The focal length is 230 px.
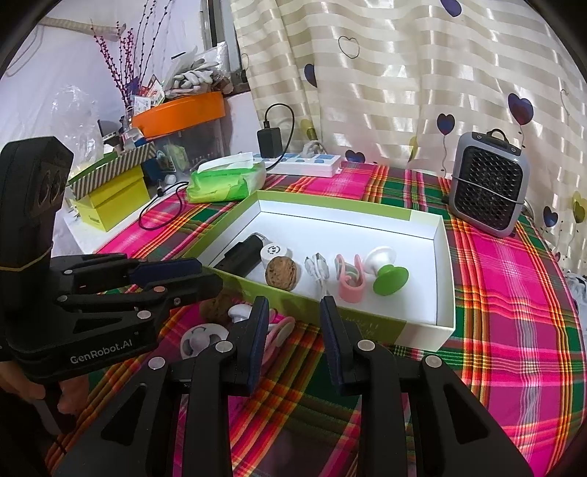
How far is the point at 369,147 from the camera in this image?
442 millimetres

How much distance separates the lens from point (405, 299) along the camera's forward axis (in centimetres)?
17.9

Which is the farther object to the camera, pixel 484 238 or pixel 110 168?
pixel 110 168

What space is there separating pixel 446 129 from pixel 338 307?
0.415 metres

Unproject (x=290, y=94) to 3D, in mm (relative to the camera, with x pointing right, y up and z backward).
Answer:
(-5, 339, -423)

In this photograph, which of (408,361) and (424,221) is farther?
(424,221)

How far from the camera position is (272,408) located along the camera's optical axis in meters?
0.122

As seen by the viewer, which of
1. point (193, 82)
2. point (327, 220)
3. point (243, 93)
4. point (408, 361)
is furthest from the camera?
point (243, 93)

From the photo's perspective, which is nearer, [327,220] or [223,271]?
[223,271]

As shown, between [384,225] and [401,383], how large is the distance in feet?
0.707

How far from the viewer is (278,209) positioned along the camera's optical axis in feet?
1.007

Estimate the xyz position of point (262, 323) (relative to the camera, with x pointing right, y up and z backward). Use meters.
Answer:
(-0.013, -0.035, -0.098)

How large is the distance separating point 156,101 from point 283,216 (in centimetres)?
45.5

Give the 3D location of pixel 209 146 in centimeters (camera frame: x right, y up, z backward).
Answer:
(-23.2, 27.8, -55.7)

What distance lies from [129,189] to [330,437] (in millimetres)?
547

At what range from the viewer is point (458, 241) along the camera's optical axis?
232 millimetres

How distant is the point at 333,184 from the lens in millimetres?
391

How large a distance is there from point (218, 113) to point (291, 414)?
63.5 cm

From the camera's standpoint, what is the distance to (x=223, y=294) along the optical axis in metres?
0.186

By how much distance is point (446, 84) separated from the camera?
256mm

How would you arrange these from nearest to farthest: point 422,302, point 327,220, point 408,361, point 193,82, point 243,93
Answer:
point 408,361 < point 422,302 < point 327,220 < point 193,82 < point 243,93

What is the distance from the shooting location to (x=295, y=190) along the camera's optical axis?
1.246 ft

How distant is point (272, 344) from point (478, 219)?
1.002ft
